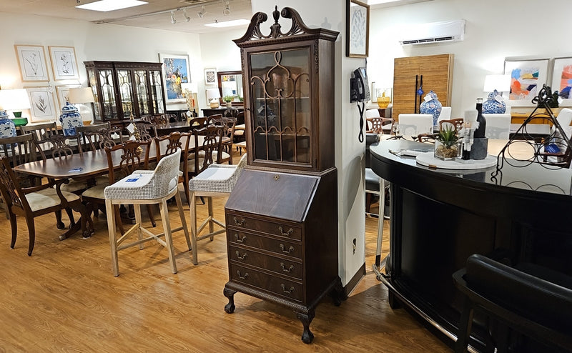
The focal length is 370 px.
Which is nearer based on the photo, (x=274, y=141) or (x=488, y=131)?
(x=274, y=141)

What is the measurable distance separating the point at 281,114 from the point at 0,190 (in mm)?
2946

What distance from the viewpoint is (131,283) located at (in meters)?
2.81

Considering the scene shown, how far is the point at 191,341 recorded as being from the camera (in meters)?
2.14

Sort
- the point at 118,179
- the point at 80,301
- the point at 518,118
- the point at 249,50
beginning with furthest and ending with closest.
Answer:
1. the point at 518,118
2. the point at 118,179
3. the point at 80,301
4. the point at 249,50

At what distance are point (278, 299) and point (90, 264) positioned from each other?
184 cm

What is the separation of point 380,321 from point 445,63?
19.9ft

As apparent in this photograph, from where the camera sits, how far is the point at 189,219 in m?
4.08

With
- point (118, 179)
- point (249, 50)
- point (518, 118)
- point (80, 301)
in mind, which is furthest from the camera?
point (518, 118)

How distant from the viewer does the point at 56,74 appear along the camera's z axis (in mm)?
6918

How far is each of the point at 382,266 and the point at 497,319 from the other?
1.40 meters

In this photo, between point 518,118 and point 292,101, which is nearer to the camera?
point 292,101

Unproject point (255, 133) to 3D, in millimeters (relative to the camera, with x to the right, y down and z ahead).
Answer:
(-189, -264, 2309)

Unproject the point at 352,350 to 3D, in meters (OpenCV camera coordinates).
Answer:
(0.36, 0.95, 2.03)

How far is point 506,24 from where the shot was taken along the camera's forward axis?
21.5 feet

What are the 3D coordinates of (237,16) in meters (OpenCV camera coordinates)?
(-0.97, -3.23, 7.47)

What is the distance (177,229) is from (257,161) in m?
1.32

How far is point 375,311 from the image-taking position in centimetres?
236

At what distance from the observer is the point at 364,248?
2.78 m

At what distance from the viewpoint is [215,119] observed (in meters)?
6.34

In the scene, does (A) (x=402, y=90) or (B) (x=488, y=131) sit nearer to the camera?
(B) (x=488, y=131)

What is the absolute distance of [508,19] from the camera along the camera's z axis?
6.52m

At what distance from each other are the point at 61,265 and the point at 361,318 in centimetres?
250
